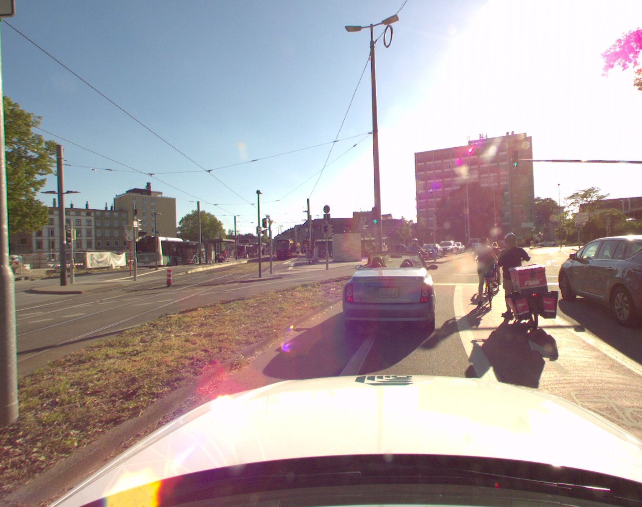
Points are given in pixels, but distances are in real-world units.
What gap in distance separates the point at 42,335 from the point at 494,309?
31.2 ft

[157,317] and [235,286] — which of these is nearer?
[157,317]

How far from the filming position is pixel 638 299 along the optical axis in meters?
5.04

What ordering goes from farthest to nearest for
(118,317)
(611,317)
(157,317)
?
(118,317)
(157,317)
(611,317)

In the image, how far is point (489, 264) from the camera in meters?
8.01

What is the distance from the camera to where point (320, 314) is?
25.8 feet

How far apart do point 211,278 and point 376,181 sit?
12.1 m

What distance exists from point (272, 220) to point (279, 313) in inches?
620

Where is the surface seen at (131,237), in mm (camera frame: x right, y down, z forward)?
(-12867, -1196, 26990)

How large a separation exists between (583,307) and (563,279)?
1.38m

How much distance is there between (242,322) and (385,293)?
2819 millimetres

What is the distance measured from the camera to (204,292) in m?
14.5

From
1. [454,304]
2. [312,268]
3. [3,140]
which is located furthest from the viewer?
[312,268]

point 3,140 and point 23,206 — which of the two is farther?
point 23,206

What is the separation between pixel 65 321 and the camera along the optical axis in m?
9.85

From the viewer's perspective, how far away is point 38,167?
49210 mm

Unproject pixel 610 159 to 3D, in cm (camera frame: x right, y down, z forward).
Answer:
(1393, -447, 1448)

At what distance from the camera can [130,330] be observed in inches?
274

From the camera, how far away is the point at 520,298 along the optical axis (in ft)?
18.5

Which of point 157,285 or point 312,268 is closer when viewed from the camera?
point 157,285

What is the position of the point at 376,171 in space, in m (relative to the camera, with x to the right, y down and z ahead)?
(2.73, -3.85, 16.26)

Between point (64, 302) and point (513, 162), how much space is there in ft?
62.4

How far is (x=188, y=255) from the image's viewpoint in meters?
44.2
